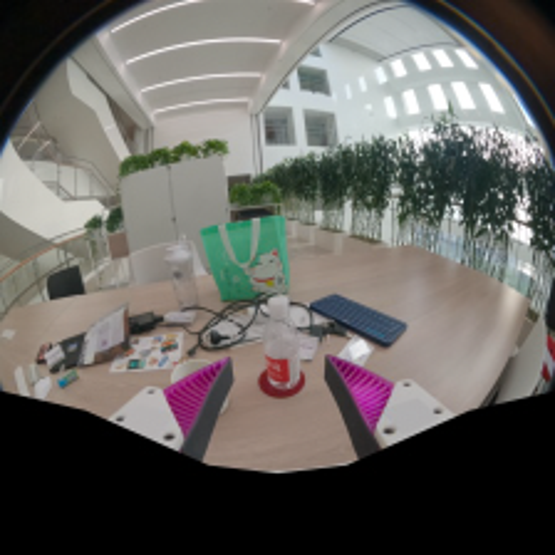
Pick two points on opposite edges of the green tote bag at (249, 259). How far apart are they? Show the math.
Actual span ~ 23.6 cm
Endpoints: (212, 266), (285, 253)
Span in the image = sqrt((285 - 212)**2 + (266 - 253)**2) = 74 px
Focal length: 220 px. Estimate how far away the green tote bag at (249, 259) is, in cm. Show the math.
Depth = focal length * actual span / span in the image = 220 * 23.6 / 74 = 70.2 cm
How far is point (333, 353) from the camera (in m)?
0.44
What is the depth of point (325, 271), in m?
0.93
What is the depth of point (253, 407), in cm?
32.0
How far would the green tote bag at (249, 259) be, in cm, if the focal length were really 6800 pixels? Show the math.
Depth = focal length * actual span / span in the image = 6800 * 23.6 / 74 = 2168.6 cm
